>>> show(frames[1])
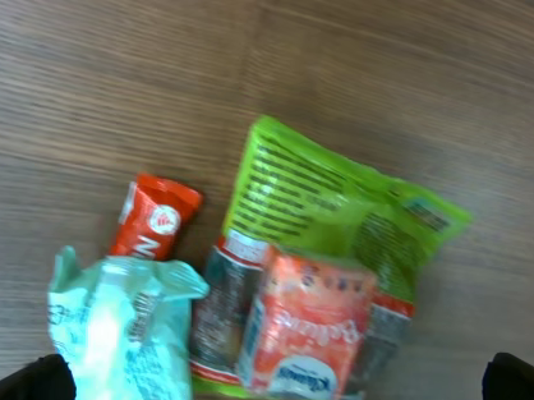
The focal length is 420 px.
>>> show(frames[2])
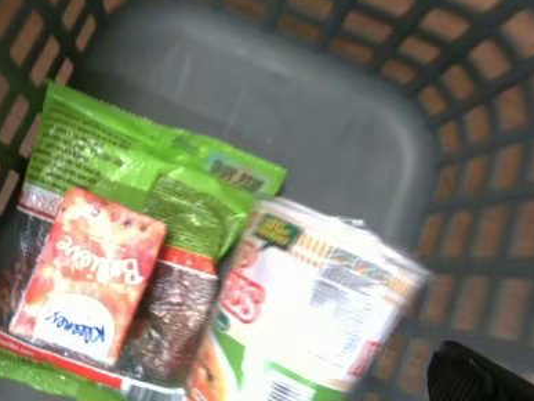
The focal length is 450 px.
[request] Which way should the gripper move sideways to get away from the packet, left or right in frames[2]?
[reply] Right.
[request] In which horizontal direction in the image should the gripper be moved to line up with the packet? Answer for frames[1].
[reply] Left.
